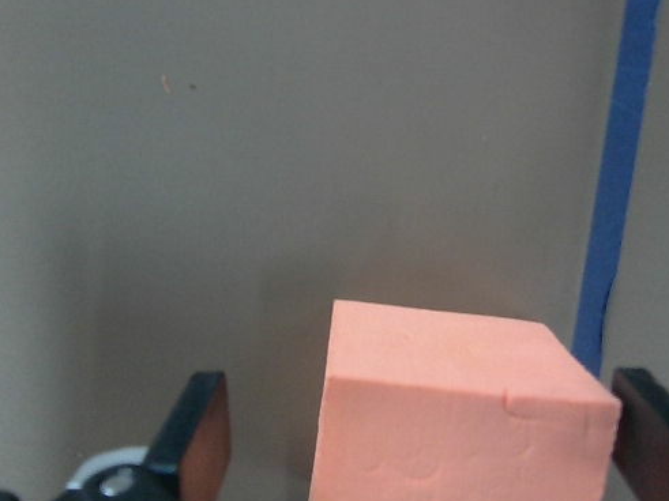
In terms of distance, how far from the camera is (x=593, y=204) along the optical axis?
18.6 cm

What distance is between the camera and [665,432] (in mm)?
114

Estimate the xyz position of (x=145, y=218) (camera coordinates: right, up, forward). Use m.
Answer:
(-0.056, 0.009, 0.188)

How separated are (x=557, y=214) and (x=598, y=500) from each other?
0.287 feet

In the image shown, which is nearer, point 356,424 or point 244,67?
point 356,424

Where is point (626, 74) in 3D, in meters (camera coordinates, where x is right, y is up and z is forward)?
(0.086, 0.052, 0.182)

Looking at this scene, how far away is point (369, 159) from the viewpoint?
0.186 metres

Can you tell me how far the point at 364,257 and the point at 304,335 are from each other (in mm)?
30

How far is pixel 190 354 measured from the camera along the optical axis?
193 mm

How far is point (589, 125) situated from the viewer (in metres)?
0.184

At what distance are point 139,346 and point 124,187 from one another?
0.157ft

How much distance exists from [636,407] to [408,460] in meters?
0.048

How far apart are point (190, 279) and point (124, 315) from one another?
0.073 feet

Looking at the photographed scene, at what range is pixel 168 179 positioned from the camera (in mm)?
187

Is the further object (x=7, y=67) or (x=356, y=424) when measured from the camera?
(x=7, y=67)

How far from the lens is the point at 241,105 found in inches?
7.26

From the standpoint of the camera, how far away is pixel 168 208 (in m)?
0.188

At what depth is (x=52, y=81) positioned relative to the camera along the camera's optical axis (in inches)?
7.25

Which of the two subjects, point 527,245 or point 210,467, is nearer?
point 210,467

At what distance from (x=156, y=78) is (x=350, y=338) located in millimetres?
95

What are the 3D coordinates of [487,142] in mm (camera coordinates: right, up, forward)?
(45, 32, 185)
